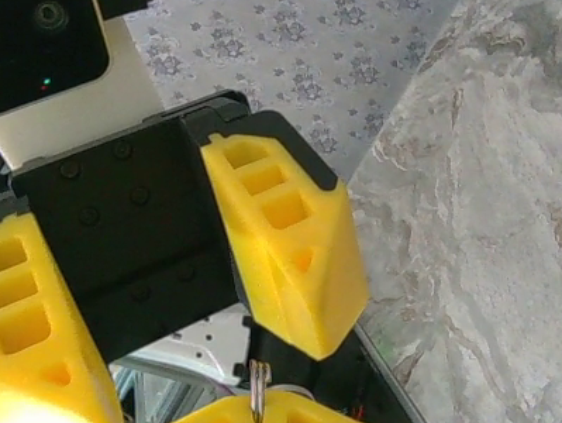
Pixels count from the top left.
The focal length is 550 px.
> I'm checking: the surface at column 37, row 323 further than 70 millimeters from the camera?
Yes
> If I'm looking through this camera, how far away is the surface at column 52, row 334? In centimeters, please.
About 10.8 centimeters
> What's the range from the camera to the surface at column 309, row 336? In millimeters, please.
About 118 millimeters
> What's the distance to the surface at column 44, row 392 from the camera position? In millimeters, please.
About 99 millimeters
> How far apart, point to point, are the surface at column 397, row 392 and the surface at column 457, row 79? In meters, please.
About 0.360 meters
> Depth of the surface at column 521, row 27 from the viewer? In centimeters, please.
About 58.9 centimeters
